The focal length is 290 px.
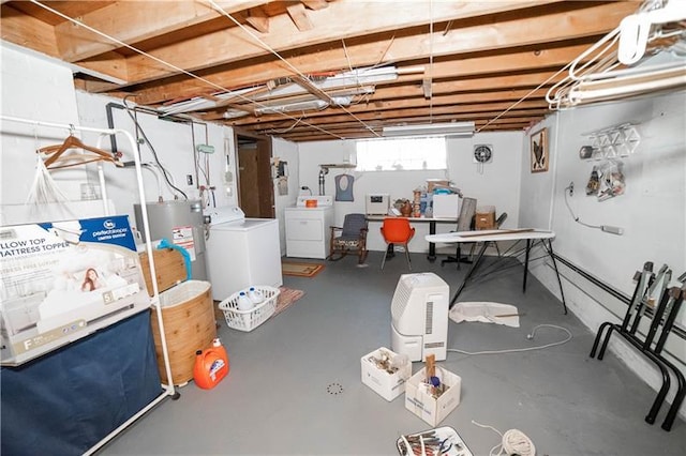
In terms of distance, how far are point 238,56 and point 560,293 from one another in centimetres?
402

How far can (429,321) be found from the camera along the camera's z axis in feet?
7.30

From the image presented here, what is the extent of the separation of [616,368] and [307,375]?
230 cm

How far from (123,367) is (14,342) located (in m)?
0.59

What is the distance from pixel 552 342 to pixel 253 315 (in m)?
2.72

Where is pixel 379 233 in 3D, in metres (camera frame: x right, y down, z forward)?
(0.74, 0.12, 5.90)

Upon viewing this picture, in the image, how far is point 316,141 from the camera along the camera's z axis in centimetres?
599

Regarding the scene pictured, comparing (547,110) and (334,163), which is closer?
(547,110)

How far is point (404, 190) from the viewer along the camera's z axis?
5.64 meters

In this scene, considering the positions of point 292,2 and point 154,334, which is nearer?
point 292,2

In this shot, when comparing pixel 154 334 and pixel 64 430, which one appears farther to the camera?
pixel 154 334

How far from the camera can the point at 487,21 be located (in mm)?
1821

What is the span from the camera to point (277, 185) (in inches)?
209

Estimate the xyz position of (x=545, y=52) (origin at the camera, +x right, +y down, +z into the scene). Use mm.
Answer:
(1493, -1295, 2164)

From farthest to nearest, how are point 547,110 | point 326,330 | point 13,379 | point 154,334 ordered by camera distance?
point 547,110, point 326,330, point 154,334, point 13,379

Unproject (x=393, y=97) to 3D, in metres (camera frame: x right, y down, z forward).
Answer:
(0.51, -1.31, 2.94)

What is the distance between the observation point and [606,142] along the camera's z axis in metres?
2.48

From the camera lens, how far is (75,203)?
2.10 m

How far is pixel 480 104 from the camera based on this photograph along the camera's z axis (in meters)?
3.40

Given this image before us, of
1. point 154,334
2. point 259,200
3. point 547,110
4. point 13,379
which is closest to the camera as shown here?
point 13,379

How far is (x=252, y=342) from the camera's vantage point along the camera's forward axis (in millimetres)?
2652

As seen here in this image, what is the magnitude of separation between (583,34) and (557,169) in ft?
7.22

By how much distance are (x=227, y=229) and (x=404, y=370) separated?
2.43 m
